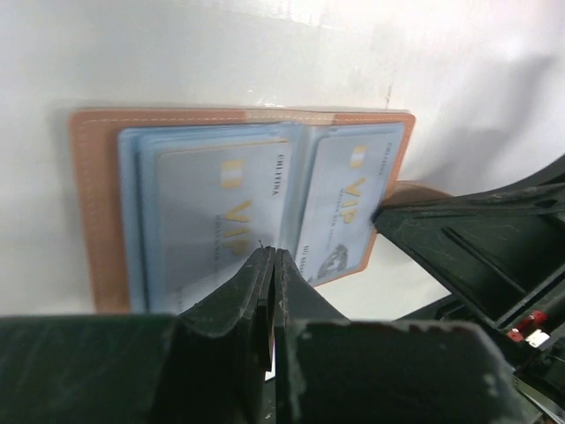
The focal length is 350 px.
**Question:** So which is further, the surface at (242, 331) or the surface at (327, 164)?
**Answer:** the surface at (327, 164)

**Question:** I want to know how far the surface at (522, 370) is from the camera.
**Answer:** 13.9 inches

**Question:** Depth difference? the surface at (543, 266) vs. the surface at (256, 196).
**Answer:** 0.9 inches

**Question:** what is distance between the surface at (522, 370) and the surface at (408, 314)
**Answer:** 6.1 inches

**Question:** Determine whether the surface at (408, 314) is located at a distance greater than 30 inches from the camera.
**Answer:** no

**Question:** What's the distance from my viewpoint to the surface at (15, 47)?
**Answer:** 3.6 inches

